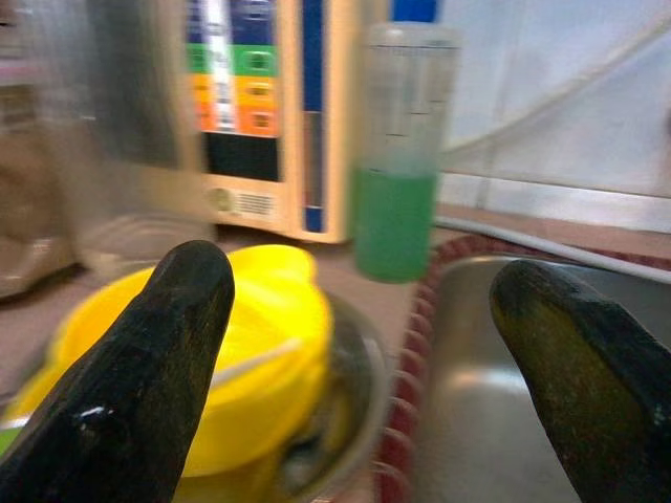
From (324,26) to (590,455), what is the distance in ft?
0.838

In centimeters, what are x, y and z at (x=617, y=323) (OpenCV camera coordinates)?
(4.8, 1.3, 7.1)

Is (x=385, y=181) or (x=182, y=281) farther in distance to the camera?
(x=385, y=181)

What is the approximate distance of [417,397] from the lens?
0.741 ft

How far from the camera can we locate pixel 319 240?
12.69 inches

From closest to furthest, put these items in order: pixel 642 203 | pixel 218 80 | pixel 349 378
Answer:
pixel 349 378 < pixel 218 80 < pixel 642 203

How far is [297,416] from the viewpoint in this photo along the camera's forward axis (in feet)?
0.527

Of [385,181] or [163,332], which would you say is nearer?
[163,332]

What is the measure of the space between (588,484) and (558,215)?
41.5 centimetres

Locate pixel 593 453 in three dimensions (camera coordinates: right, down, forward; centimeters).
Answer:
(4.2, 3.4, 6.9)

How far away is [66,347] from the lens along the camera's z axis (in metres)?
0.155

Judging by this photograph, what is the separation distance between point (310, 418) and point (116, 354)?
0.435 feet

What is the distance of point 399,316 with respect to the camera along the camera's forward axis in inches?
10.95

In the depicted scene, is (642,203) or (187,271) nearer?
(187,271)

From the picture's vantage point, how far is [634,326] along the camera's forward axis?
2.79 inches

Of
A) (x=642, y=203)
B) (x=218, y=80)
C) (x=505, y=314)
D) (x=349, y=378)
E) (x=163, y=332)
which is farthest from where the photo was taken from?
(x=642, y=203)

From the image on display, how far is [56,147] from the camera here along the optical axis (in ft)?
0.835

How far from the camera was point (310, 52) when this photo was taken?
26.3 cm

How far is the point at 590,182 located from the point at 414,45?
0.272 meters

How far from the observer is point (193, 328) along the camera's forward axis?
2.95 inches

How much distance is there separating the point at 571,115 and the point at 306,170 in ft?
0.886

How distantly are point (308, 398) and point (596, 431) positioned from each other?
11.4cm

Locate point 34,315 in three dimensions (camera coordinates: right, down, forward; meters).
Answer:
(-0.192, 0.042, 0.265)
